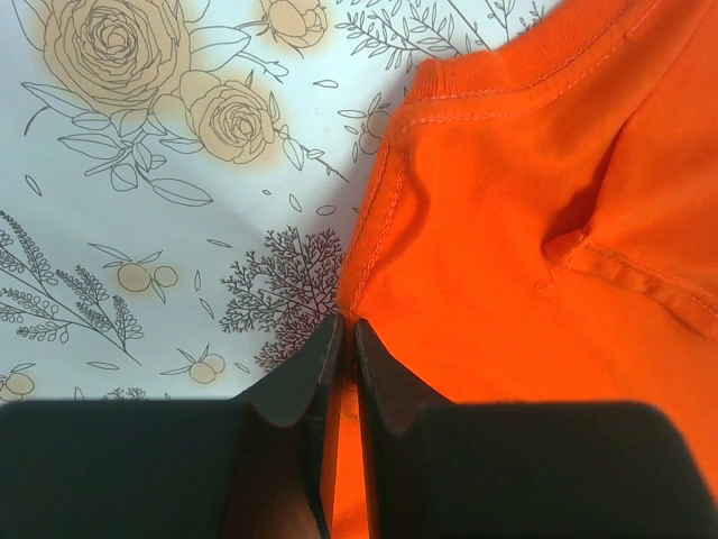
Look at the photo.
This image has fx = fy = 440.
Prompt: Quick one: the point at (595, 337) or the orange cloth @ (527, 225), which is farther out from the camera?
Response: the point at (595, 337)

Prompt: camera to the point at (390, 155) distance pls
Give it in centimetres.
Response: approximately 15.8 centimetres

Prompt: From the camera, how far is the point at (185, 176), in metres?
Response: approximately 0.152 metres

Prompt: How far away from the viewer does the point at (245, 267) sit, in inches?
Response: approximately 6.6 inches

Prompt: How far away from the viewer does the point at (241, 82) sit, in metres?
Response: approximately 0.146 metres

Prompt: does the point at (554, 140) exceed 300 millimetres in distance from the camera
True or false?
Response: false

